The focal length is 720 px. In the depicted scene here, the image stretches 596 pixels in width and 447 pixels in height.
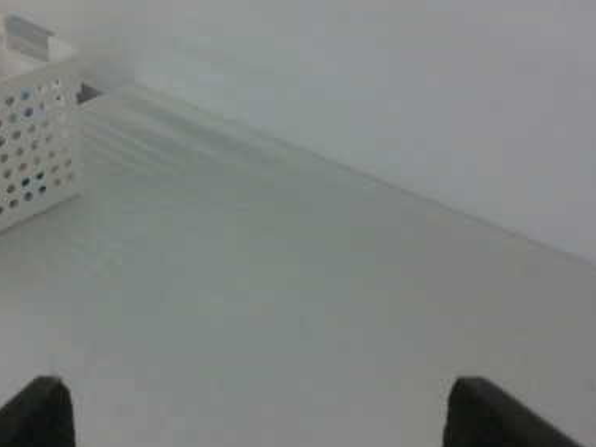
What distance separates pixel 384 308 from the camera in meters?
0.57

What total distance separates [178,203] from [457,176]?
257 mm

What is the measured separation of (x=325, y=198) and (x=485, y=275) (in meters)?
0.16

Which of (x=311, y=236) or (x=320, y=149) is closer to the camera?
(x=311, y=236)

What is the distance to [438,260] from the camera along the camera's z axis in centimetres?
62.4

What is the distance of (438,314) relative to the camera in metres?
0.57

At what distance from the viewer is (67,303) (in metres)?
0.55

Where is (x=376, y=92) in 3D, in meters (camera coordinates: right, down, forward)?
(0.072, -0.121, 0.677)

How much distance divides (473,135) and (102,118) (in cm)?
41.2

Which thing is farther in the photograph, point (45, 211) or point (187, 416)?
point (45, 211)

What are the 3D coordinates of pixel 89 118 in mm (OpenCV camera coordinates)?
(-238, -121, 805)

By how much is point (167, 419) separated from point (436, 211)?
1.092ft

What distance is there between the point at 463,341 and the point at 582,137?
0.19 m

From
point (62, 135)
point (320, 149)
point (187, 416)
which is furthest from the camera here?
point (320, 149)

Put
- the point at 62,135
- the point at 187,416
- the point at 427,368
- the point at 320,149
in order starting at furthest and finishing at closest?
the point at 320,149
the point at 62,135
the point at 427,368
the point at 187,416

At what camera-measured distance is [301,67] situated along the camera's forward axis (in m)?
0.71

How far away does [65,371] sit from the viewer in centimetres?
49.9

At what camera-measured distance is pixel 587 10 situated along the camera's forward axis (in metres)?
0.54

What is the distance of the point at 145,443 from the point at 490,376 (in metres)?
0.24

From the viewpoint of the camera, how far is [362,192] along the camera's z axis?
0.70 meters

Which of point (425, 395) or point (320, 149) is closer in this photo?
point (425, 395)

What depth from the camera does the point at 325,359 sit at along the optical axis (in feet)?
1.72

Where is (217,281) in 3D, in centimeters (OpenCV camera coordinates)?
(-6.6, 4.8, 58.5)
